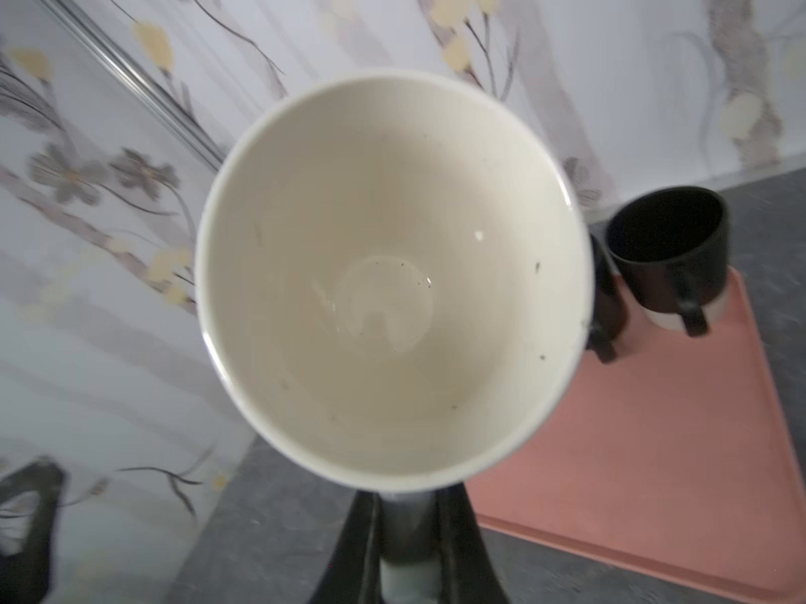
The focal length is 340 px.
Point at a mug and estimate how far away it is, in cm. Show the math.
Position in the image: (669, 230)
Endpoints: (665, 328), (668, 188)
Apparent size = √((668 − 665)² + (328 − 188)²) = 140 px
Real size ≈ 12.2 cm
Distance from the camera = focal length × real size ÷ apparent size = 340 × 12.2 ÷ 140 = 29.6 cm
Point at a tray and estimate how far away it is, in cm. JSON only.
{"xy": [656, 482], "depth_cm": 27.2}
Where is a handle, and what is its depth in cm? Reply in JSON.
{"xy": [693, 317], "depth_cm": 25.9}
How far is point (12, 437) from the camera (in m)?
0.50
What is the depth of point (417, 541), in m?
0.07
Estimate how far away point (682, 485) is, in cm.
26.1
